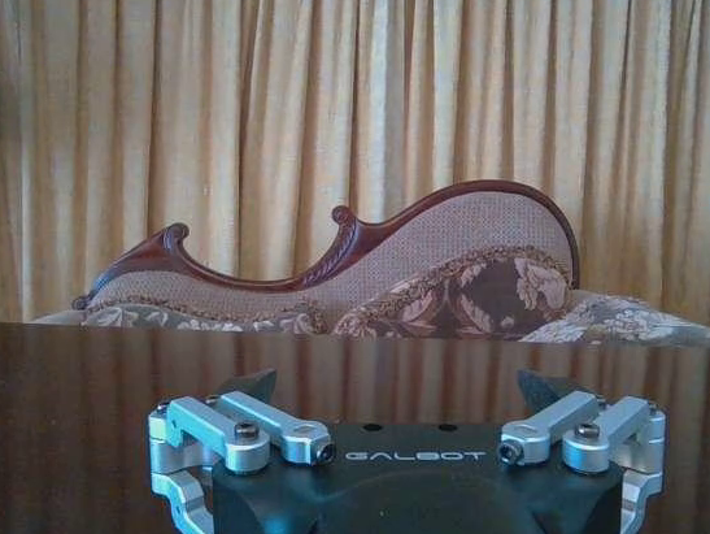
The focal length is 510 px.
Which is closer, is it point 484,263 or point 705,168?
point 484,263

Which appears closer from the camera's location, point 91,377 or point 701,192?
point 91,377

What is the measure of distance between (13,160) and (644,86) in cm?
279.6

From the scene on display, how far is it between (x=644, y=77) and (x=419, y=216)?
4.426 feet

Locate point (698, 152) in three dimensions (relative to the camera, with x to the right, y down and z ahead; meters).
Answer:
(1.556, -0.517, 2.216)

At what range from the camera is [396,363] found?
1.452ft

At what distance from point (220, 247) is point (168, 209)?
294 mm

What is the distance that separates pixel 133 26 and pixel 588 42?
197.5cm

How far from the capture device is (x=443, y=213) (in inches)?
66.34

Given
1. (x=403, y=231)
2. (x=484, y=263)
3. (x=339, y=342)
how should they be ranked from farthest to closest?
(x=403, y=231) > (x=484, y=263) > (x=339, y=342)

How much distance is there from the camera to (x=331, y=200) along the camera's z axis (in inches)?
87.20

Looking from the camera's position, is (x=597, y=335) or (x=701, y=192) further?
(x=701, y=192)

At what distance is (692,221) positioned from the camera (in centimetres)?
224.4

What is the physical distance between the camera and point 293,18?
2.178 m

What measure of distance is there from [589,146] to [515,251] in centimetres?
105.7

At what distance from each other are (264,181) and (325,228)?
0.342 m

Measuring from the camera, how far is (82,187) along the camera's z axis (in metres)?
2.259

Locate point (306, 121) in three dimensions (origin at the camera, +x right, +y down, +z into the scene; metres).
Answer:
(-0.207, -0.635, 2.215)

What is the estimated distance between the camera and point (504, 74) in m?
2.198

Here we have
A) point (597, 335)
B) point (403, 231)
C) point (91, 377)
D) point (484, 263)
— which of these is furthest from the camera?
point (403, 231)

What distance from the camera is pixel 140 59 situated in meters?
2.200

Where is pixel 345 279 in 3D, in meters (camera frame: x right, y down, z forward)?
(-0.029, 0.043, 1.709)

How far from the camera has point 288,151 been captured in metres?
2.223
